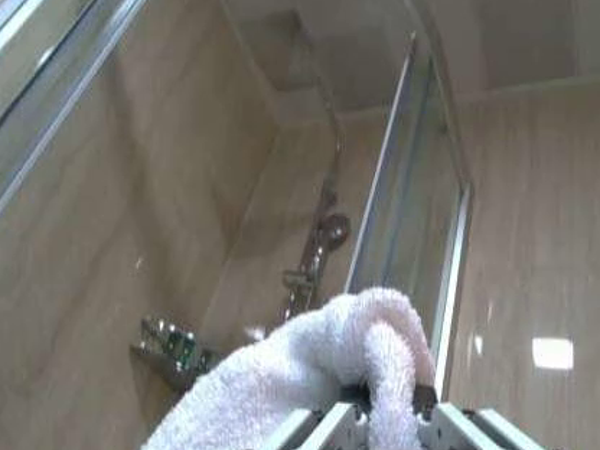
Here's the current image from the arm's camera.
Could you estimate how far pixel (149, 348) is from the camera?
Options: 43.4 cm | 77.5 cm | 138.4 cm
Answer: 138.4 cm
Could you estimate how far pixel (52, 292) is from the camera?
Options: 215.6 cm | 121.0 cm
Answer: 121.0 cm
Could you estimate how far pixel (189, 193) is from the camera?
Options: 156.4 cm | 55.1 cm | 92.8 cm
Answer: 156.4 cm
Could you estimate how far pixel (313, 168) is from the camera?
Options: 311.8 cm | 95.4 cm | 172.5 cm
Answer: 172.5 cm
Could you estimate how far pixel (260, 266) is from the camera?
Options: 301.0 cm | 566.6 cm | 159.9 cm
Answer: 159.9 cm
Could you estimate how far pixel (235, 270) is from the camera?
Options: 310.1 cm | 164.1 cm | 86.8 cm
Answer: 164.1 cm
